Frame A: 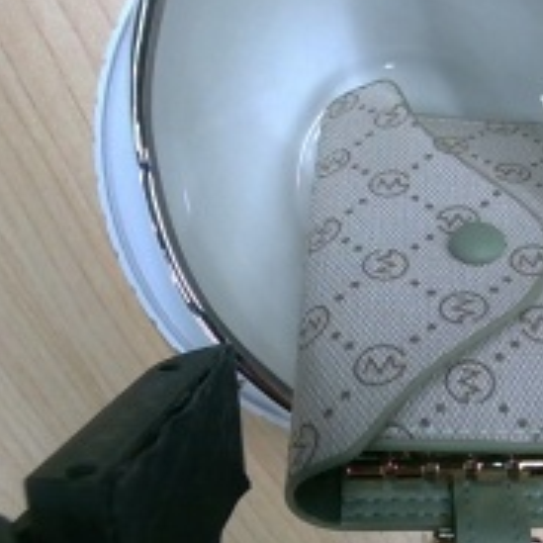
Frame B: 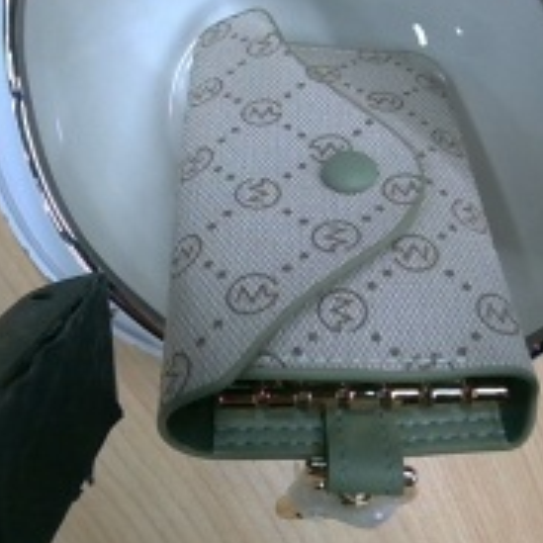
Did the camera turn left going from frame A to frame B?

no

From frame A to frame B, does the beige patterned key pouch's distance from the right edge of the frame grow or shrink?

grow

